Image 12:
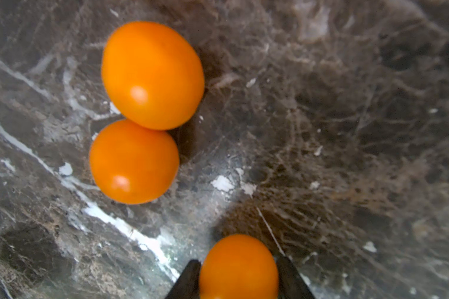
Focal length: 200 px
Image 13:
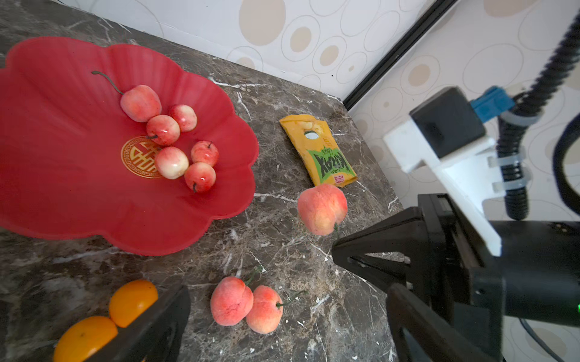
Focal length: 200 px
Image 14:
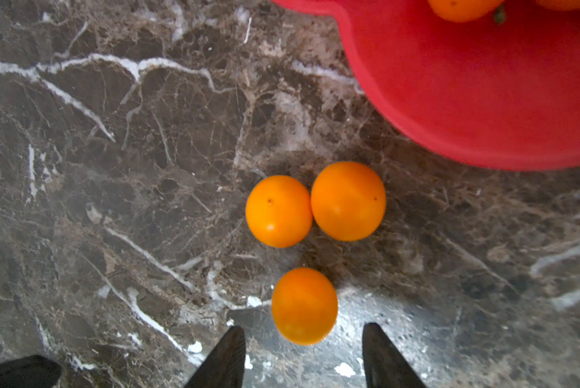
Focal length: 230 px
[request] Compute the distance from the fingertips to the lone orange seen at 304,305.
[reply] 1.2 cm.
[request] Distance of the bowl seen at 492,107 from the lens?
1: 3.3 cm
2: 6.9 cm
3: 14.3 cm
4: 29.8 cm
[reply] 2
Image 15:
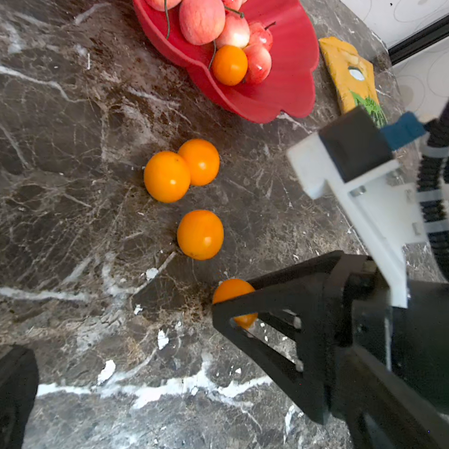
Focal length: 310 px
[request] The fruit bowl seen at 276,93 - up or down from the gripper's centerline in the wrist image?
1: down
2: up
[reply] 2
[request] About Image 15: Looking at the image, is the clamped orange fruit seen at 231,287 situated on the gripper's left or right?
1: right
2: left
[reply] 1
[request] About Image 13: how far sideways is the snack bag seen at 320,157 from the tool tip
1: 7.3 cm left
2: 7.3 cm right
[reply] 2
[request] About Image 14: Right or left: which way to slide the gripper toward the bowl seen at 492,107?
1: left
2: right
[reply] 2
